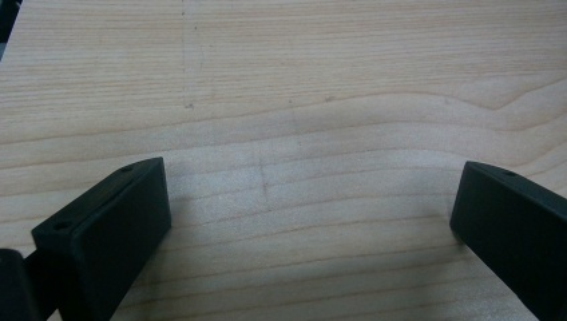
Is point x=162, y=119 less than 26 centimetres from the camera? yes
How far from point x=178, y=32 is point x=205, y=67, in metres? About 0.026 metres.
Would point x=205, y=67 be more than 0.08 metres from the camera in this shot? yes
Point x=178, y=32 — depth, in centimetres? Around 13.6 centimetres.
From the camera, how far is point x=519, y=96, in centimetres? Somewhere near 12.1 centimetres.
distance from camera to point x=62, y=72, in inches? Roughly 5.0 inches.
